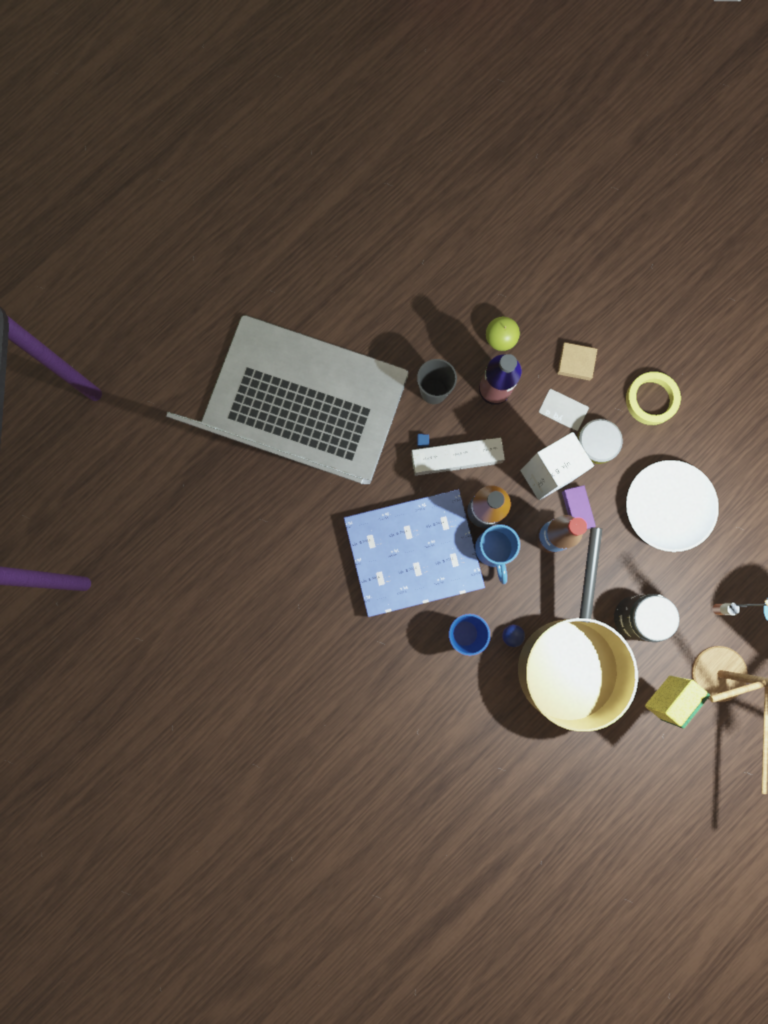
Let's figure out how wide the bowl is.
Approximately 17 centimeters.
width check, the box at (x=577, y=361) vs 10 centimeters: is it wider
No.
